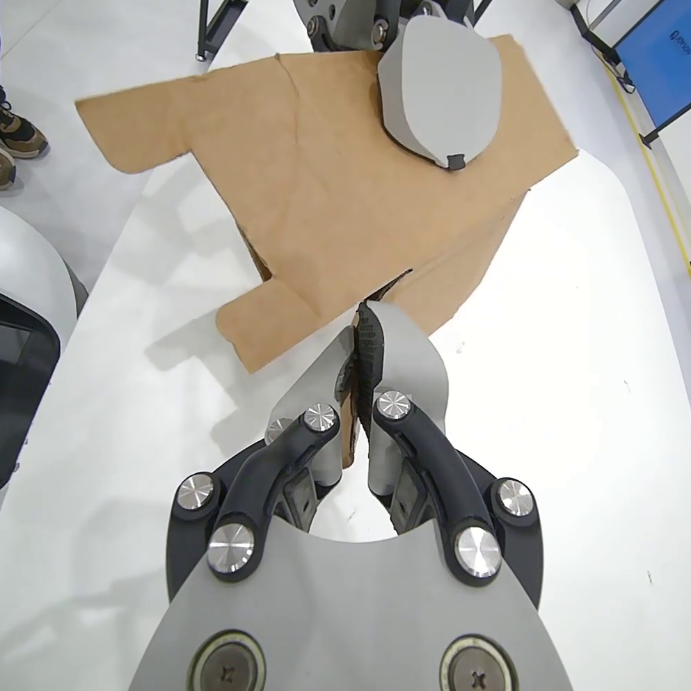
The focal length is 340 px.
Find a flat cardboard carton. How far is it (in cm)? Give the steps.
Location: (332, 193)
Opposite edges: (309, 52), (364, 295)
Size in pixels = √((364 − 309)² + (295 − 52)²) = 249 px
True size ≈ 9.3 cm
Distance from the camera = focal length × true size / size in pixels = 340 × 9.3 / 249 = 12.7 cm
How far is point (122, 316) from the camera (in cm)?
18.2
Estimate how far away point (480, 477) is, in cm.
7.9
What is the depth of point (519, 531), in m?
0.07
